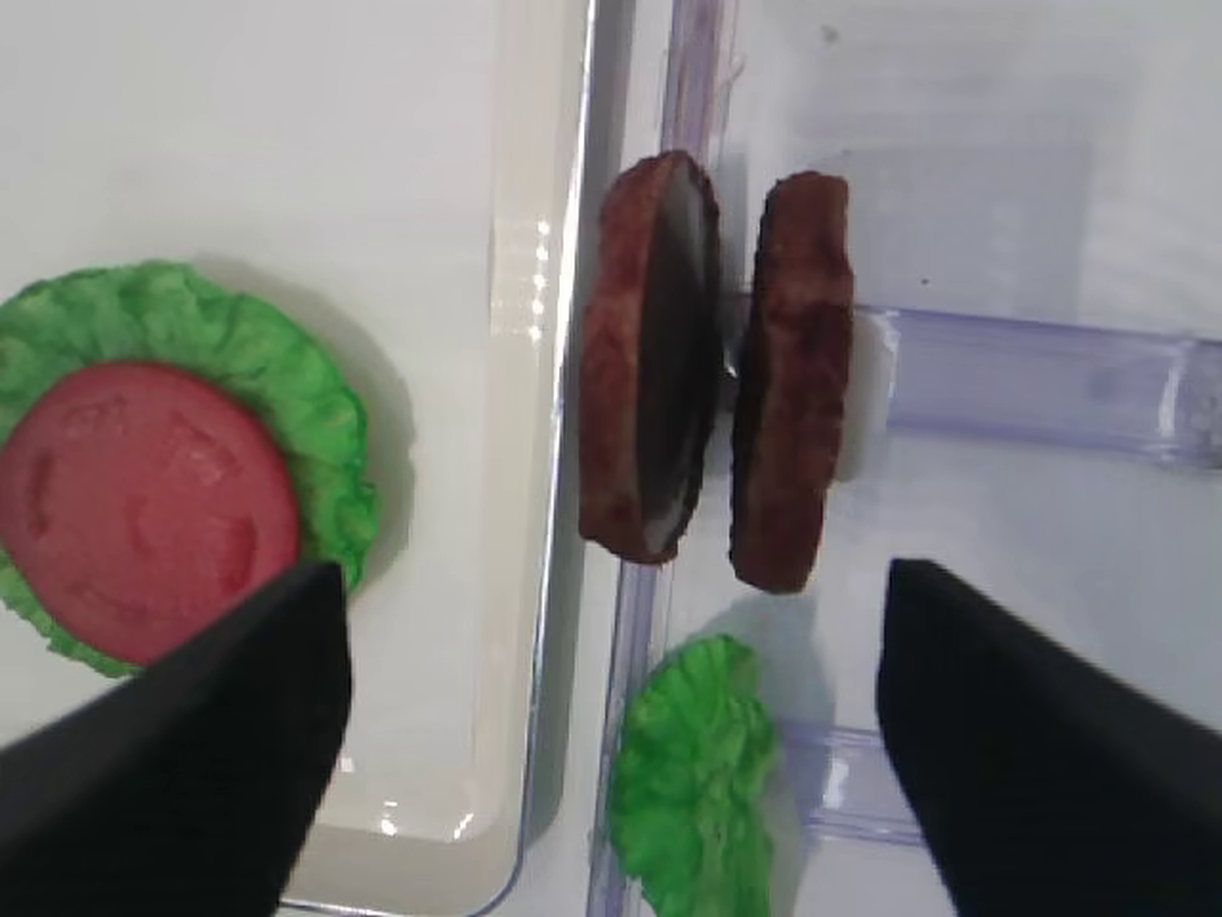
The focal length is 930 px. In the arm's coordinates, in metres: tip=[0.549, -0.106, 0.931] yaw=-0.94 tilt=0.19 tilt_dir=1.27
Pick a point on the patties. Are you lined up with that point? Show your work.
Patties: pixel (795, 381)
Where the gripper would land: (645, 491)
Gap right in the picture ~ 0.027 m
Gap up in the picture ~ 0.024 m
Picture right, in the arm's axes = (cos(yaw), sin(yaw)) = (cos(-0.94), sin(-0.94)) = (0.590, -0.808)
Picture up, in the arm's axes = (-sin(yaw), cos(yaw)) = (0.808, 0.590)
Move = gap right * picture right + gap up * picture up = 0.027 * (0.590, -0.808) + 0.024 * (0.808, 0.590) = (0.035, -0.008) m
New position = tip + move = (0.549, -0.106) + (0.035, -0.008) = (0.584, -0.114) m
Length of the move = sqrt(0.035**2 + (-0.008)**2) = 0.036 m
Lined up (within 0.02 m)? 0.036 >= 0.02, so no
